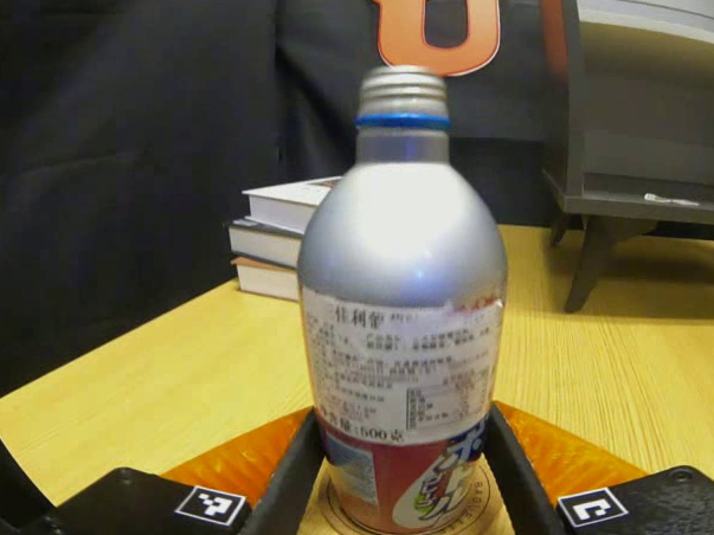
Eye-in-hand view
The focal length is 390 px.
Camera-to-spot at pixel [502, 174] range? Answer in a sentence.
The spot at pixel [502, 174] sits about 0.662 metres away.

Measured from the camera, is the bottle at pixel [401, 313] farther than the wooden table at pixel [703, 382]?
no

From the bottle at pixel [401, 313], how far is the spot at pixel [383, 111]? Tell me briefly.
0.058 metres

